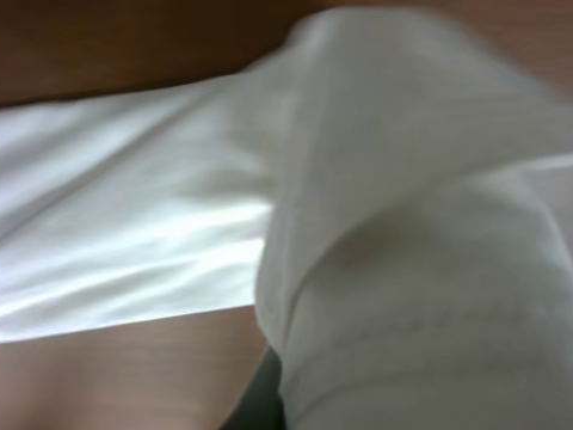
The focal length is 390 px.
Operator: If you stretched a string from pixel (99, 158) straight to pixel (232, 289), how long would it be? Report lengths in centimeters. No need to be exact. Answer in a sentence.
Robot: The Euclidean distance from pixel (99, 158) to pixel (232, 289) measures 11 cm.
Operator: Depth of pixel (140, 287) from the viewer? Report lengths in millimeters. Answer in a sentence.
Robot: The z-distance from the camera to pixel (140, 287) is 264 mm.
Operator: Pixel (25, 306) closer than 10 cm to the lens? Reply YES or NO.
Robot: NO
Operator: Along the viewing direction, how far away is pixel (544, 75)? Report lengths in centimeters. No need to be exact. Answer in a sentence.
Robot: From the lens, pixel (544, 75) is about 16 cm away.
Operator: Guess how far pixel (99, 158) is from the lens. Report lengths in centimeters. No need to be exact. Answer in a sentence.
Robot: From the viewpoint of this photo, pixel (99, 158) is 23 cm away.
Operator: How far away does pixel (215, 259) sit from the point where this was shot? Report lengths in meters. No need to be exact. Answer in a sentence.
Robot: The distance between the lens and pixel (215, 259) is 0.24 m.
